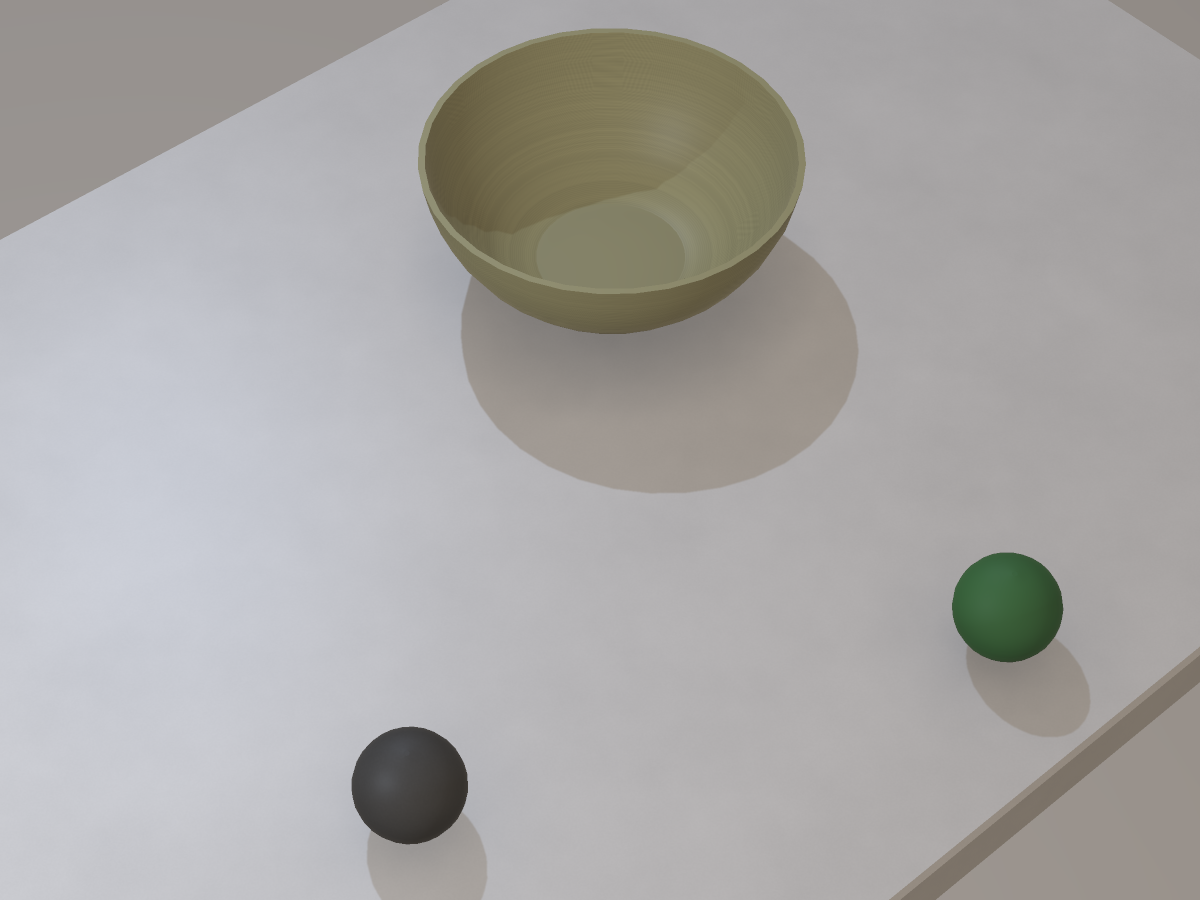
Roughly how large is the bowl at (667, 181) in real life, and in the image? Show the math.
Actual size: about 16.4 cm
Opposite edges: (420, 181), (803, 181)
Apparent size = 803 - 420 = 383 px
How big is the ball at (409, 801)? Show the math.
Actual size: about 4.2 cm
Opposite edges: (409, 727), (409, 843)
Apparent size = 843 - 727 = 116 px
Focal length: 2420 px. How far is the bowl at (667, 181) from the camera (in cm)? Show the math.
Distance = focal length * actual size / apparent size = 2420 * 16.4 / 383 = 103.6 cm
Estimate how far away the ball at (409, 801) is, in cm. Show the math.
Distance = focal length * actual size / apparent size = 2420 * 4.2 / 116 = 87.6 cm
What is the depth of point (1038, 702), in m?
0.941
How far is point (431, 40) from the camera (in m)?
1.194
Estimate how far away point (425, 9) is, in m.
2.335
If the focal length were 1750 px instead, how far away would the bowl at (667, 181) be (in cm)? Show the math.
Distance = focal length * actual size / apparent size = 1750 * 16.4 / 383 = 74.9 cm
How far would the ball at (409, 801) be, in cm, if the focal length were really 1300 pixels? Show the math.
Distance = focal length * actual size / apparent size = 1300 * 4.2 / 116 = 47.1 cm
